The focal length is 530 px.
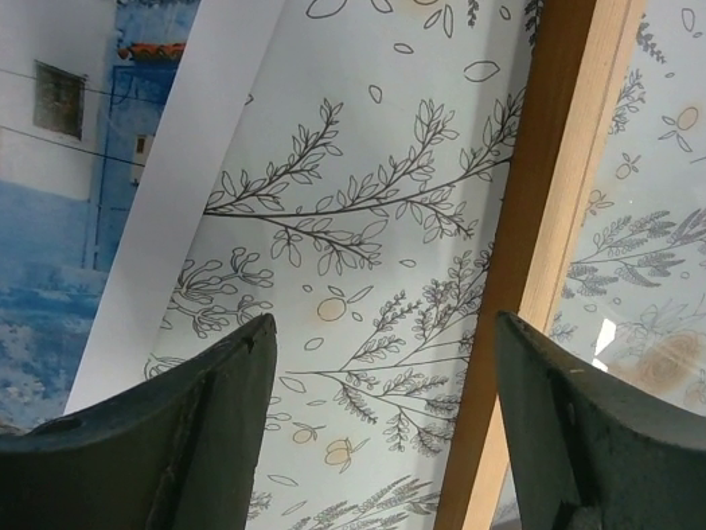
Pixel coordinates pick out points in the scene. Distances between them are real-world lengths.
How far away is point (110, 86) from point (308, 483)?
156 mm

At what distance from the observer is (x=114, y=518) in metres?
0.07

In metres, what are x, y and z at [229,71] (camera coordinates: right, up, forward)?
(-0.028, 0.044, 0.121)

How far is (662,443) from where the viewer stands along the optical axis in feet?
0.19

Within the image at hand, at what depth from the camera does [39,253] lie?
13.0 cm

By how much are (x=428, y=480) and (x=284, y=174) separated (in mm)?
157

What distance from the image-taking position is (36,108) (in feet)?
0.37

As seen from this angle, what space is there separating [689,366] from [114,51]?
272mm

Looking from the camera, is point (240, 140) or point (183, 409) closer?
point (183, 409)

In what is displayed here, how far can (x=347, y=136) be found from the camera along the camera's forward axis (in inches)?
5.43

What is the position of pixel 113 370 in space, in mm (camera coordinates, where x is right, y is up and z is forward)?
(-67, -30, 153)

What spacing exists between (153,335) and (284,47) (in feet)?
0.28

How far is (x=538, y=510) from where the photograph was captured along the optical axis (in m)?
0.10

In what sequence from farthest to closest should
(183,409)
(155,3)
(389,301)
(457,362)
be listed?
(457,362), (389,301), (155,3), (183,409)

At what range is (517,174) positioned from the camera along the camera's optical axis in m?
0.15

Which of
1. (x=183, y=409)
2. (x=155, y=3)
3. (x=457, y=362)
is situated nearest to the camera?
(x=183, y=409)

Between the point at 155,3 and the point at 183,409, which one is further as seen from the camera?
the point at 155,3

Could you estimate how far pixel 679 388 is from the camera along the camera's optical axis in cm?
25.6

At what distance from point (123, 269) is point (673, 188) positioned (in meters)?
0.18

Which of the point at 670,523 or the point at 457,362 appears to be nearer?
the point at 670,523

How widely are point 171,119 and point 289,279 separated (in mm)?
55

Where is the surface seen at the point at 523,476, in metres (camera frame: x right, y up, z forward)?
(0.038, -0.047, 0.114)

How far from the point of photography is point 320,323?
167 mm
